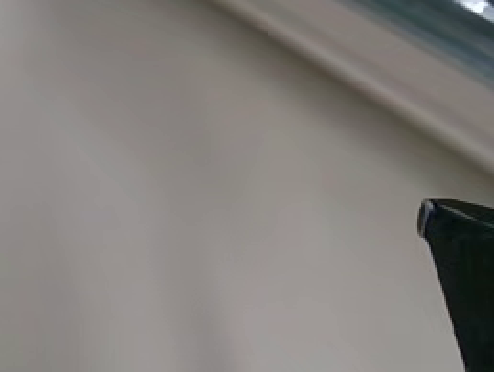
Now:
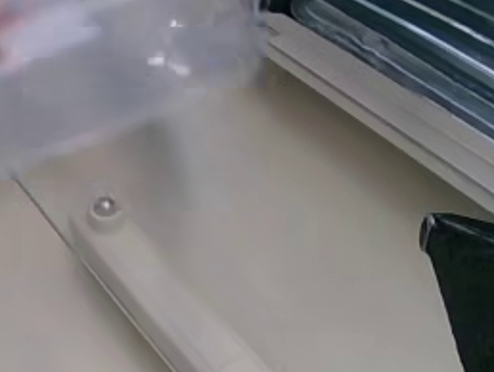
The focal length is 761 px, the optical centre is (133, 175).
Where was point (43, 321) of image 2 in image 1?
out of view
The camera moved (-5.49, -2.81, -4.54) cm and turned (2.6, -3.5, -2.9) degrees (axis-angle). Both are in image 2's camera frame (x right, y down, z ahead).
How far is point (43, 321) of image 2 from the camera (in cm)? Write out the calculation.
Same point in image 1: out of view, so can't triangulate
Depth ≈ 29.3 cm
